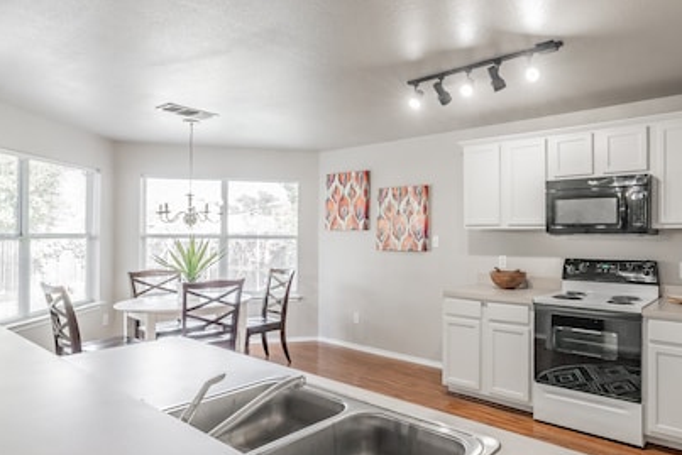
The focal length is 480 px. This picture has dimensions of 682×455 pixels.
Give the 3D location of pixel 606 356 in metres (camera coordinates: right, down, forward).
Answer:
(1.67, 0.80, 2.74)

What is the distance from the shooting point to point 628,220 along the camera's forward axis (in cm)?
297

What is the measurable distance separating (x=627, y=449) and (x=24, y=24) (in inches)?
156

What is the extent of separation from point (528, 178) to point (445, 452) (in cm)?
289

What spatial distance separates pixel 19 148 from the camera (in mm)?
4301

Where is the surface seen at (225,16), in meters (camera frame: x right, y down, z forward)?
(-0.51, -0.97, 2.42)

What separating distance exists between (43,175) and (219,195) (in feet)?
5.30

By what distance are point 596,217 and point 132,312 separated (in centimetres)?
343

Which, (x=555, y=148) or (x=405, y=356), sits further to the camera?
(x=405, y=356)

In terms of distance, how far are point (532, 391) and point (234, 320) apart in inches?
90.2

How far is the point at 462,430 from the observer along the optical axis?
1.07m

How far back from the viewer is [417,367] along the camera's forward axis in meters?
4.50

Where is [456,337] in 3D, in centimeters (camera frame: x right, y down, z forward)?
(92, 88, 363)

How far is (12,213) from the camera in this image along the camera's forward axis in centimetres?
435

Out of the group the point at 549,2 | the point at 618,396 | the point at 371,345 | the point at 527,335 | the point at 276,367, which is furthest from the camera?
the point at 371,345

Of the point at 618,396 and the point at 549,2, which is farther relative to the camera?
the point at 618,396

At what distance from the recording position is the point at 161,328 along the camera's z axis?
3.91 meters

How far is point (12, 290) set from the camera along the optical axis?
431 cm

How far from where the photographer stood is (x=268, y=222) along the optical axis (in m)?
5.79

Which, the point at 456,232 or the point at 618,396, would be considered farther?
the point at 456,232

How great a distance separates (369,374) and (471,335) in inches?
47.1

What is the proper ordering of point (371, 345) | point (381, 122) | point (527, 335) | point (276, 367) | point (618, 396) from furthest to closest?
point (371, 345)
point (381, 122)
point (527, 335)
point (618, 396)
point (276, 367)

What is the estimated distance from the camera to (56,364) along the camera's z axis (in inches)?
45.6
